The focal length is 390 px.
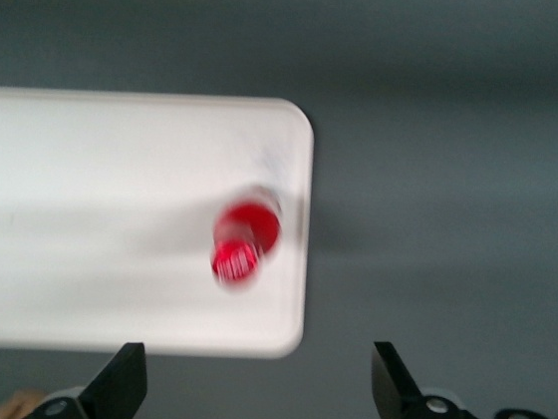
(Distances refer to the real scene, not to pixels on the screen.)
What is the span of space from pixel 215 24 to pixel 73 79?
0.148 meters

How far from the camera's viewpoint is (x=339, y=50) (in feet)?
1.221

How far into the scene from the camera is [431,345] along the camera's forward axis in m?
0.429

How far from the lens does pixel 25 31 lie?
364 millimetres

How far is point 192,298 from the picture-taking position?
414 millimetres

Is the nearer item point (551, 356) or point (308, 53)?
point (308, 53)

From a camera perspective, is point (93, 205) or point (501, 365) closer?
point (93, 205)

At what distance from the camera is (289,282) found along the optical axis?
412 mm

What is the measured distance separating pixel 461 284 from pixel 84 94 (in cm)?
43.9

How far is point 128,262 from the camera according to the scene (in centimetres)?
40.6

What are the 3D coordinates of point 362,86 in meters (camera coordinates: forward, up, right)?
(0.378, 0.120, 0.081)

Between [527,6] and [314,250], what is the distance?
31.3cm

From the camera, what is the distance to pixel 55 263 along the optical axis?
40.5 cm

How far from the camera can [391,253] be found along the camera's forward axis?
16.10 inches

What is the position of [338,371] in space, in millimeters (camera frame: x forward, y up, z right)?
(433, -185, 68)

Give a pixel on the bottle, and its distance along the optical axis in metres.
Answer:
(244, 237), 0.246 metres

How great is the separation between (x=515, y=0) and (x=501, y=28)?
0.088ft

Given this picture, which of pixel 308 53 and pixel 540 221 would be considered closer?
pixel 308 53

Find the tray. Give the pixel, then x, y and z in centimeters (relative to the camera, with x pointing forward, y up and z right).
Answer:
[85, 178], at (39.0, 3.2, -19.7)
